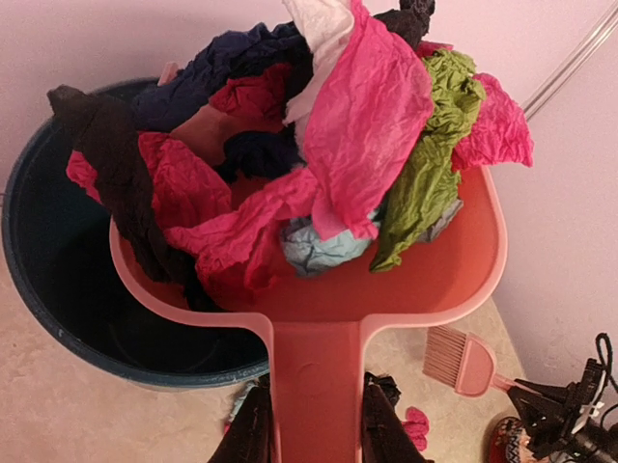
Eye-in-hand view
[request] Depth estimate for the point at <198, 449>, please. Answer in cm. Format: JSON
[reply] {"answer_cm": 33.9}
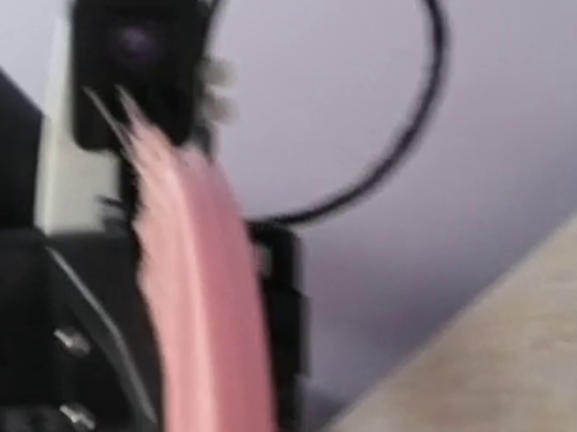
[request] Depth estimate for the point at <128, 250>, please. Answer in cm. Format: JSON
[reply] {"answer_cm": 25.4}
